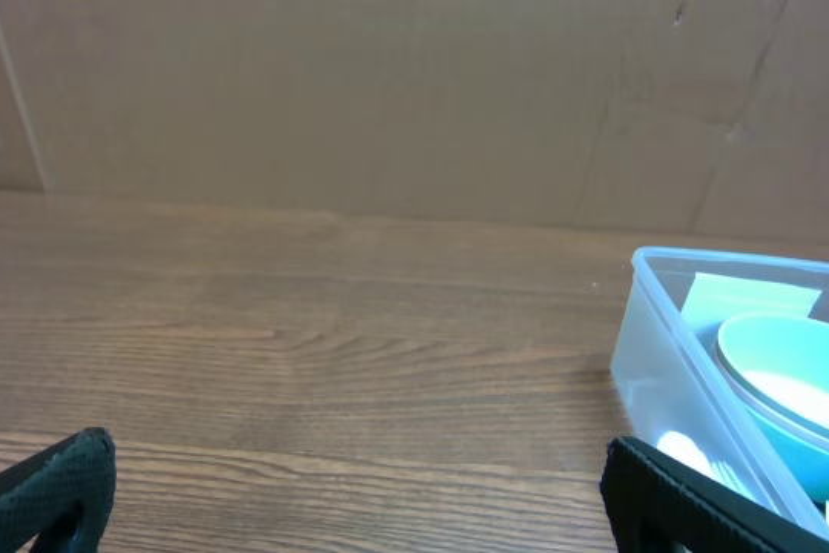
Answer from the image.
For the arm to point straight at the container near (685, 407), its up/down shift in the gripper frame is 9.8 cm down.
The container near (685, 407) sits 23.0 cm from the gripper's fingertips.
